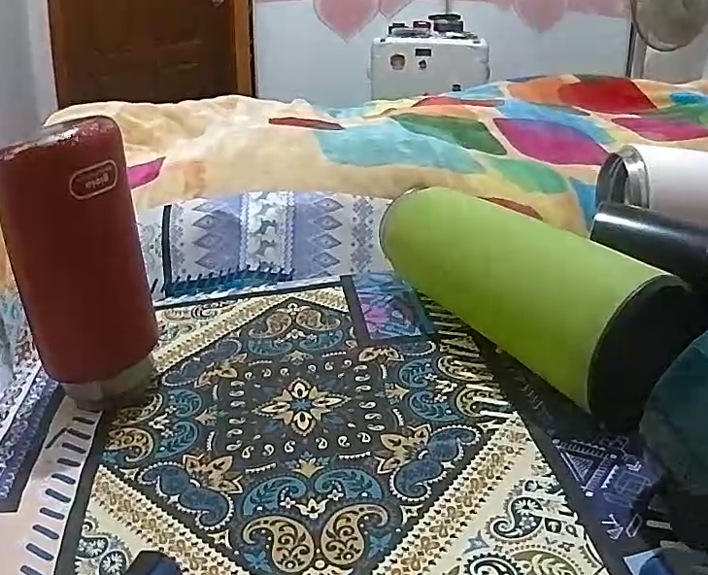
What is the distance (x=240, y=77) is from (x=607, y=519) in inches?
81.00

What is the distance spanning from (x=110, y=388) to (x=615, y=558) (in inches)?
8.48

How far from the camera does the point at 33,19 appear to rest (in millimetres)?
2266

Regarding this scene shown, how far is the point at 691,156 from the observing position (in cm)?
33.0

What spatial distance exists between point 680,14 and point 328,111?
1.260 meters

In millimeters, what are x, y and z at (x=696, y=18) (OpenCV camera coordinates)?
(1059, -928, 1570)

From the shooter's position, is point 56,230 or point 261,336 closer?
point 56,230

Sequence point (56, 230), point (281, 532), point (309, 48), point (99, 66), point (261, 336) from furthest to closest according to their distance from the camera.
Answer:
point (99, 66)
point (309, 48)
point (261, 336)
point (56, 230)
point (281, 532)

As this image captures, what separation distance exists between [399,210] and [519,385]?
12.1 cm

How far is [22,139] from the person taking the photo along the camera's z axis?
212mm

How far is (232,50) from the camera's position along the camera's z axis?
196.8cm

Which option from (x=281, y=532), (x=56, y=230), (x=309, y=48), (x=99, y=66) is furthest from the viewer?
(x=99, y=66)

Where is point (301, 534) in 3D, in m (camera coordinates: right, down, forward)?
(-0.018, 0.079, 0.181)

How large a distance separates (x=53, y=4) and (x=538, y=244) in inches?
110.22

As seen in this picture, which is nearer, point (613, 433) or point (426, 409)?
point (613, 433)

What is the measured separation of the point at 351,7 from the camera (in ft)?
6.442

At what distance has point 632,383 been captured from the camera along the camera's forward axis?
0.673ft

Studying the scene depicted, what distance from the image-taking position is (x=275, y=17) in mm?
1951

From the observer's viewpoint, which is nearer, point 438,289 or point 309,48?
point 438,289

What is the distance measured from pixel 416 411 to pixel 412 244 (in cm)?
9.9

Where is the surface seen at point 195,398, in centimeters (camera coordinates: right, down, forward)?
(-7.2, 4.8, 25.9)

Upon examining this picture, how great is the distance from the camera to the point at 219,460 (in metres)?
0.219

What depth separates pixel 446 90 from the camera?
1.739m
